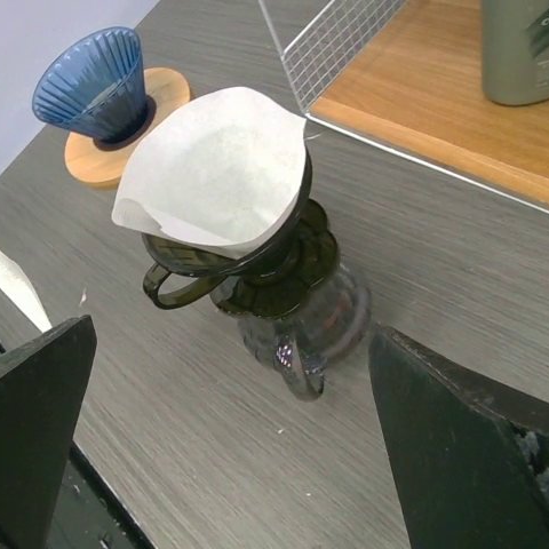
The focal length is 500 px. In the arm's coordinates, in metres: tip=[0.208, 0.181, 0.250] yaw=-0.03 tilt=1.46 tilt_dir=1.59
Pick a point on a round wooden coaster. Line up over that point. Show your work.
Round wooden coaster: at (95, 162)
Spot straight below the gripper: (379, 473)
Gap right in the image ≈ -0.160 m
Gap up in the image ≈ 0.216 m
Image right, in the arm's axes = (cos(yaw), sin(yaw)) = (cos(-0.03), sin(-0.03)) = (1.000, -0.030)
Image up, in the arm's axes = (-sin(yaw), cos(yaw)) = (0.030, 1.000)
Move = gap right × image right + gap up × image up = -0.160 × (1.000, -0.030) + 0.216 × (0.030, 1.000) = (-0.154, 0.221) m
New position = tip + move = (0.208, 0.181) + (-0.154, 0.221) = (0.054, 0.402) m
Distance to move = √((-0.154)² + 0.221²) = 0.269 m
Lined up before the move (within 0.02 m)? 0.269 ≥ 0.02, so no
